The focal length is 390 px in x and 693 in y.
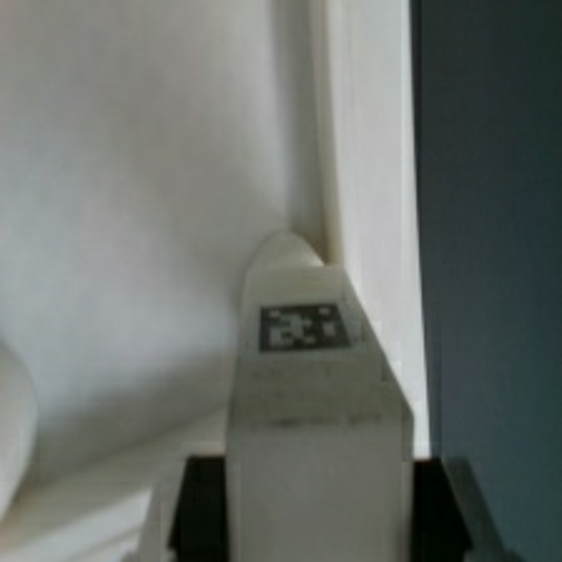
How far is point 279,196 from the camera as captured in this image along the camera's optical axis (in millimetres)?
154

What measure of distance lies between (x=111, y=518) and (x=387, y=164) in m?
0.114

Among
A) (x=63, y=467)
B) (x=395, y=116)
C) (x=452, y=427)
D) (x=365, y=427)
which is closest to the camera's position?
(x=365, y=427)

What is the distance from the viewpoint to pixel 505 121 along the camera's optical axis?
16.7cm

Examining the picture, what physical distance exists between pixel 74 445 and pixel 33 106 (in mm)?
72

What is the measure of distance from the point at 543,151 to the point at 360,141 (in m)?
0.096

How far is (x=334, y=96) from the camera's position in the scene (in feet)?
0.418

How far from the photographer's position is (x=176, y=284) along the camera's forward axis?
152 millimetres

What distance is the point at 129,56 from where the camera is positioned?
141mm

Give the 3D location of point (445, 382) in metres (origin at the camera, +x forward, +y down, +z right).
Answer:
(0.176, 0.026, 0.071)

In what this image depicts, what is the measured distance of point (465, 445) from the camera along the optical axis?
181 millimetres

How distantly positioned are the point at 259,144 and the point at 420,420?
8.3 centimetres

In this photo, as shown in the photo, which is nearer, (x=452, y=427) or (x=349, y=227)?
(x=349, y=227)

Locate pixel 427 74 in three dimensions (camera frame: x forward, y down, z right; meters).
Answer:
(0.160, -0.046, 0.057)

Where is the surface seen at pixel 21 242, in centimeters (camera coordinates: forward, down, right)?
(14.3, -0.7, -9.5)

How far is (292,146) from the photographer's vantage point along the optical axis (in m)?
0.152

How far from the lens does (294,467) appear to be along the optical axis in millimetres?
67

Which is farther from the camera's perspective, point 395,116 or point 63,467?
point 63,467

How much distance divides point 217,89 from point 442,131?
0.301 feet

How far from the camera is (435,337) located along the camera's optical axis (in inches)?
6.82

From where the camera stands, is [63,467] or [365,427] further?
[63,467]

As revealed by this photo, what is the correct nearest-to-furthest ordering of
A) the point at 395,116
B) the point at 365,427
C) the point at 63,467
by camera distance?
the point at 365,427
the point at 395,116
the point at 63,467

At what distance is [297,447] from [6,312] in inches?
5.13
